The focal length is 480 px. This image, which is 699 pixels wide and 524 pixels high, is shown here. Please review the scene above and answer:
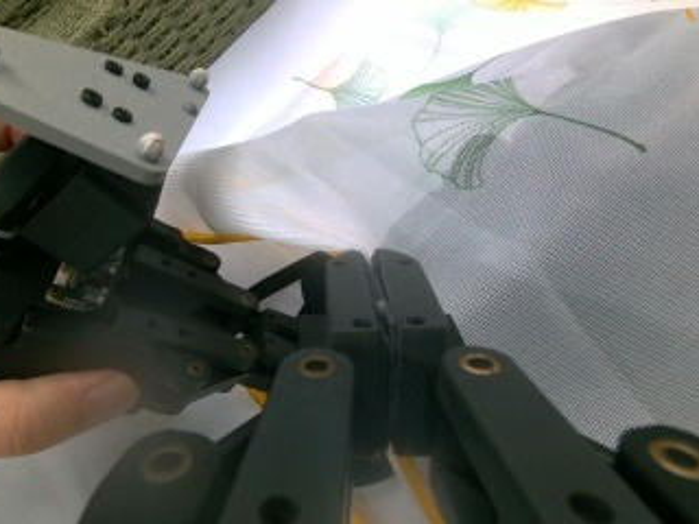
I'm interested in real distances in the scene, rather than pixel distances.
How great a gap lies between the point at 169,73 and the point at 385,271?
0.094 meters

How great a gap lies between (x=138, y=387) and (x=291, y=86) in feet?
0.774

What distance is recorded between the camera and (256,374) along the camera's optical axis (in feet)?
0.534

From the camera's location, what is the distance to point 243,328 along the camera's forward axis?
0.172 metres

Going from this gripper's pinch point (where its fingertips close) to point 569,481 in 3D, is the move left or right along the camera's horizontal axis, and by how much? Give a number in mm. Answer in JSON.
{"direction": "right", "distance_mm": 20}

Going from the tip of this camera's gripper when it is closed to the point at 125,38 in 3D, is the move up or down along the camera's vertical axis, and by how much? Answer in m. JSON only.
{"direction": "up", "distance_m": 0.151}

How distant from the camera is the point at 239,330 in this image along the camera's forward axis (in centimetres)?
17.1

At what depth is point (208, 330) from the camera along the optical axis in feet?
0.497

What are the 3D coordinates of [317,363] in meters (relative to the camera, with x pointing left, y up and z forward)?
(0.005, -0.016, 0.074)

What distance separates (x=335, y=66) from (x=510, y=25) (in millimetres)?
110

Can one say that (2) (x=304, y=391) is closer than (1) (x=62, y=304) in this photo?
Yes

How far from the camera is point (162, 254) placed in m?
0.166

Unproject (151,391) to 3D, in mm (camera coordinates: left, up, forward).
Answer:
(60, -39, 140)

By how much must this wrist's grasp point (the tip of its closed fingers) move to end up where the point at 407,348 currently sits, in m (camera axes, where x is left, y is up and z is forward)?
(-0.006, -0.008, -0.031)

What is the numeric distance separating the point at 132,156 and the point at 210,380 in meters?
0.077

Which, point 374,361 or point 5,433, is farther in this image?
point 5,433

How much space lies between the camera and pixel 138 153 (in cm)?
10.5

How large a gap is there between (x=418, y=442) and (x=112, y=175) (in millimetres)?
97

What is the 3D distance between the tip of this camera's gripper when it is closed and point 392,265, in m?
0.009

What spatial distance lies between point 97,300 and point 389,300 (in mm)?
90

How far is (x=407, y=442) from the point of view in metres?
0.084

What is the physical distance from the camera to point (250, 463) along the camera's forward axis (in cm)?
5.4

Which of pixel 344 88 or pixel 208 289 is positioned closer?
pixel 208 289

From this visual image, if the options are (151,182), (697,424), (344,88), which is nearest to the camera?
(151,182)

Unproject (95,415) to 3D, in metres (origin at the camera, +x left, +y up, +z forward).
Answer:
(0.070, -0.043, 0.128)

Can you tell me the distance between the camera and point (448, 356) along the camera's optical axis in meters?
0.075

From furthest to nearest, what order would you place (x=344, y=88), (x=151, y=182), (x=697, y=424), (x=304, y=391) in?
(x=344, y=88) > (x=697, y=424) > (x=151, y=182) > (x=304, y=391)
